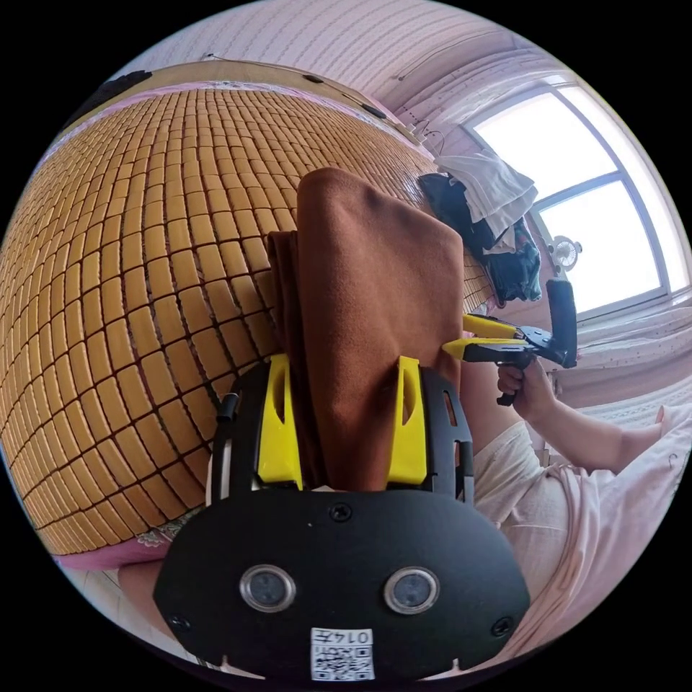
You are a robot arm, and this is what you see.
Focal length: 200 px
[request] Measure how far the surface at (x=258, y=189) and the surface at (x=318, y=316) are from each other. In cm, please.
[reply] 22.8 centimetres
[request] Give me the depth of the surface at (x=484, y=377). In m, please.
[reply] 0.372 metres
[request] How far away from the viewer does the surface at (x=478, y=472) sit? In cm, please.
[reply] 26.7 centimetres
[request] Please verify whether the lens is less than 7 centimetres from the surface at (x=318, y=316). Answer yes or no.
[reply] no
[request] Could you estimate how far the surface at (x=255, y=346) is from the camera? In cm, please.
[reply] 16.3 centimetres
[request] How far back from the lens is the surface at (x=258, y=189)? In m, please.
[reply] 0.187 metres
